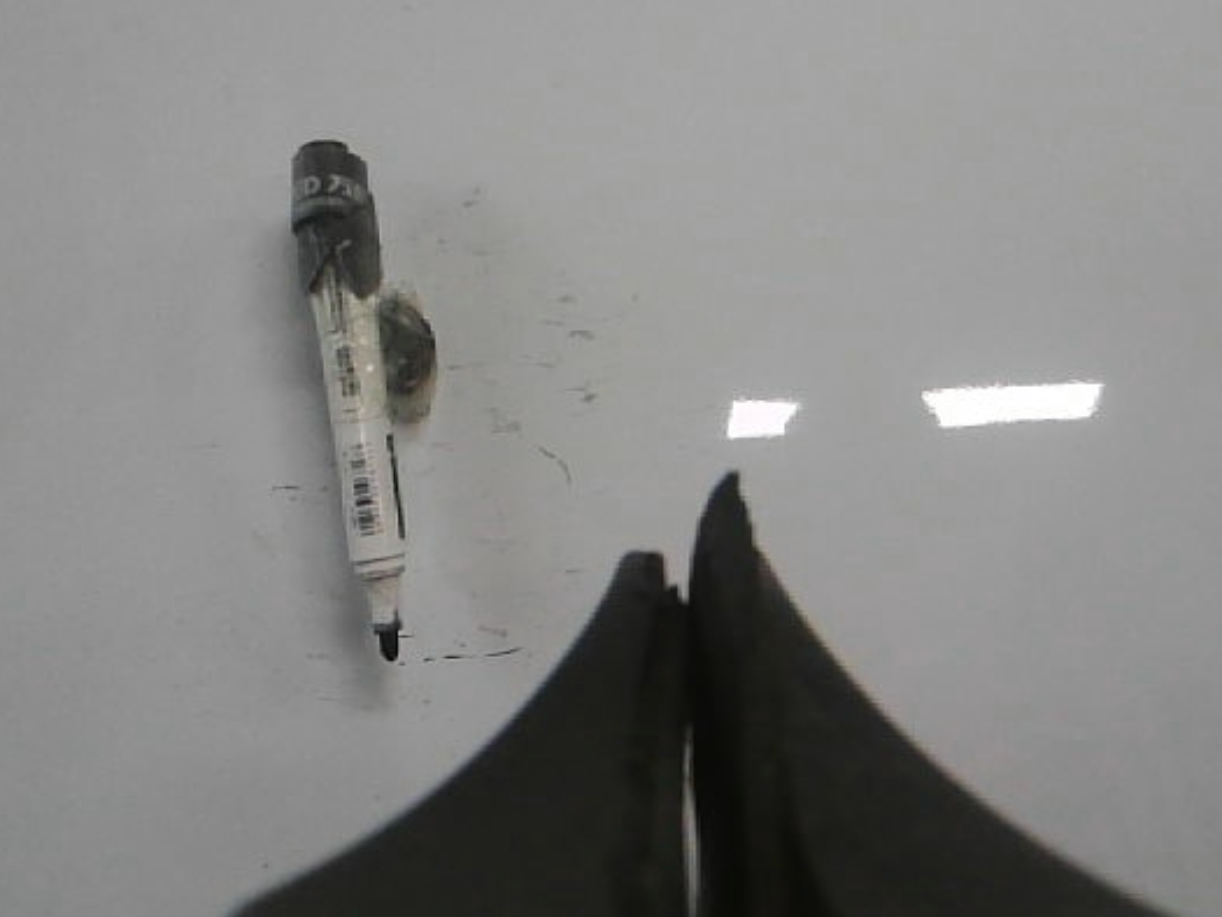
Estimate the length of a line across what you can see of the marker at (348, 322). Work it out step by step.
Actual span ≈ 13.3 cm
Edge pixels: (321, 140), (397, 637)
Apparent span = √((397 − 321)² + (637 − 140)²) = 503 px
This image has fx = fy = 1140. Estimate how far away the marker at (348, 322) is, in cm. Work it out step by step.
Distance = focal length × actual span ÷ apparent span = 1140 × 13.3 ÷ 503 = 30.1 cm
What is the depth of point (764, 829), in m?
0.08
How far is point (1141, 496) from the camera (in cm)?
32.9
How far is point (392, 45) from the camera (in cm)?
33.6
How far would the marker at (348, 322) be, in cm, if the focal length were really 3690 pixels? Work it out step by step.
Distance = focal length × actual span ÷ apparent span = 3690 × 13.3 ÷ 503 = 97.6 cm
